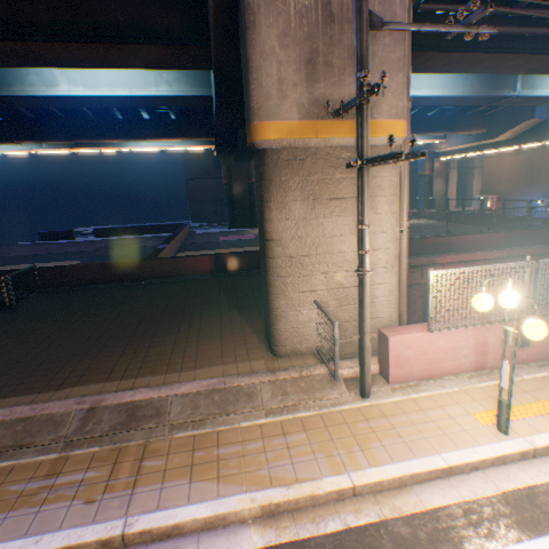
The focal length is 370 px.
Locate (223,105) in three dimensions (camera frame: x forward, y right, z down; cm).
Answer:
(1372, -186, -631)

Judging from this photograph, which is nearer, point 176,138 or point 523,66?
point 523,66

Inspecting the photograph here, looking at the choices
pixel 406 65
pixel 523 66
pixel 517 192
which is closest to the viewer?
pixel 406 65

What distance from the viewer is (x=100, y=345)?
955cm

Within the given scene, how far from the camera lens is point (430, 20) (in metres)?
11.0

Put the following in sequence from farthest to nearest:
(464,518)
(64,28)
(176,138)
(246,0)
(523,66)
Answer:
(176,138)
(523,66)
(64,28)
(246,0)
(464,518)

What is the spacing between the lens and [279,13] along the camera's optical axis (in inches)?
262

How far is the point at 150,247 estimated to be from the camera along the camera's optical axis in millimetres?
27512

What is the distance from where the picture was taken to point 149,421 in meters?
6.34

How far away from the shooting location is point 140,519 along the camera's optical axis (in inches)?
179

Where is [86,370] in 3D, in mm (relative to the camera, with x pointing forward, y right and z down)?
(8257, -4083, 2079)

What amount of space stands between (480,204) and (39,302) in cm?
2970

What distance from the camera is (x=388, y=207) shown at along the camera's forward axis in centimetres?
781

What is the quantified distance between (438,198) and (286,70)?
38.5 meters

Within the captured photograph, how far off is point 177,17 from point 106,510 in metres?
11.3

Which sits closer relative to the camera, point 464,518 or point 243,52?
point 464,518

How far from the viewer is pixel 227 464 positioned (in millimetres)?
5315

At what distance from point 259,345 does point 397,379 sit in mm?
3333

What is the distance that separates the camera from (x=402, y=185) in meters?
8.23

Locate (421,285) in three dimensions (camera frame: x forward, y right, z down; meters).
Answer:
(18.43, 7.59, 0.55)

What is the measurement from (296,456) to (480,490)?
2489 mm

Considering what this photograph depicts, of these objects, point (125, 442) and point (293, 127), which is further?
point (293, 127)

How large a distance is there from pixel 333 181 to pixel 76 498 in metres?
6.68
